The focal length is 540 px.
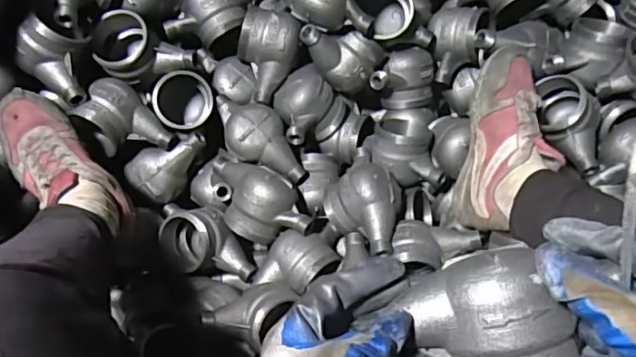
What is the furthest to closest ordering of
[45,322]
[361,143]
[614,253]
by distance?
[361,143] → [614,253] → [45,322]

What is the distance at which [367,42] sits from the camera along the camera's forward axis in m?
0.73

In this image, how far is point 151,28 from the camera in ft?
2.29

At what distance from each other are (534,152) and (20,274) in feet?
1.81

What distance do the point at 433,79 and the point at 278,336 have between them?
0.57m

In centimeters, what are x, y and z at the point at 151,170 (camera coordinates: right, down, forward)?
(-22.2, -1.0, 71.4)

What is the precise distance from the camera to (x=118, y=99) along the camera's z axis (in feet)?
2.20

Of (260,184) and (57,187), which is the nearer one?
(57,187)

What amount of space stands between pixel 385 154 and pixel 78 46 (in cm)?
41.1

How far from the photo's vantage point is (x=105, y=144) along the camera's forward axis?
699 millimetres

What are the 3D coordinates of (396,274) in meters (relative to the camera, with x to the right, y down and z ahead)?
(0.050, 0.062, 0.348)

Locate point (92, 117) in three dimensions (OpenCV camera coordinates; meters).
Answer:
(-0.278, -0.075, 0.656)

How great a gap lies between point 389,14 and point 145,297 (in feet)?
1.71

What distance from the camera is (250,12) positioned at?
2.335 ft

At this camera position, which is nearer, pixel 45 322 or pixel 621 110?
pixel 45 322

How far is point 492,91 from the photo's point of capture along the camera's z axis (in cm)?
67.2

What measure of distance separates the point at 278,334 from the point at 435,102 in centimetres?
59.5

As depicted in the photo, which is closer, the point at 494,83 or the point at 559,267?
the point at 559,267

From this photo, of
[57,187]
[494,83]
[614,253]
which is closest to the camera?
[614,253]

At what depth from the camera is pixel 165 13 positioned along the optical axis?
2.335 feet

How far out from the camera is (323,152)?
2.555 feet

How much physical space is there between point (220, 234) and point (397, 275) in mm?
391

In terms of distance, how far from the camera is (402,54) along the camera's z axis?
0.77 meters
